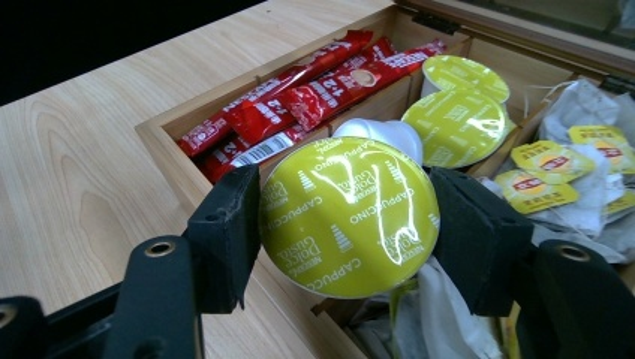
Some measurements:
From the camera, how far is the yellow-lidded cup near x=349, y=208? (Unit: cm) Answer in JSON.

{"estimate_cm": 8.1}

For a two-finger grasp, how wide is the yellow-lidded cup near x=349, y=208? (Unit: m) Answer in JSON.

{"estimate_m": 0.045}

